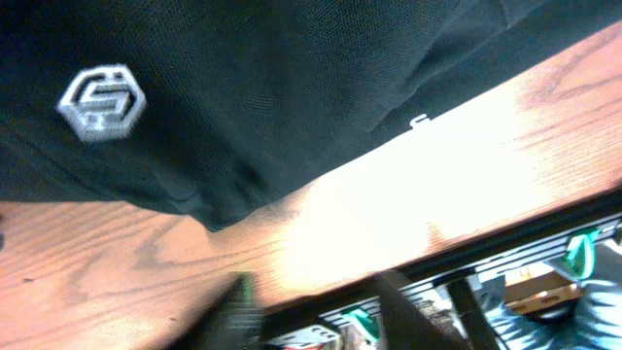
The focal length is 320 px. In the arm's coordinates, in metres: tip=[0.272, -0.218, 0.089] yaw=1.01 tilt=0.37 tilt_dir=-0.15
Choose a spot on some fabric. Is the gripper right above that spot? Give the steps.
Fabric: at (286, 83)
Where the gripper would land: (284, 114)
Offset right in the image ≈ 0.002 m
Offset up in the image ≈ 0.018 m
Image right, in the arm's axes = (cos(yaw), sin(yaw)) = (cos(1.01), sin(1.01)) = (0.532, 0.847)
Image up, in the arm's axes = (-sin(yaw), cos(yaw)) = (-0.847, 0.532)
Move = offset right × image right + offset up × image up = 0.002 × (0.532, 0.847) + 0.018 × (-0.847, 0.532) = (-0.014, 0.011) m
New position = tip + move = (0.272, -0.218) + (-0.014, 0.011) = (0.258, -0.207) m
Length of the move = √((-0.014)² + 0.011²) = 0.018 m
Lined up (within 0.02 m)? 0.018 < 0.02, so yes
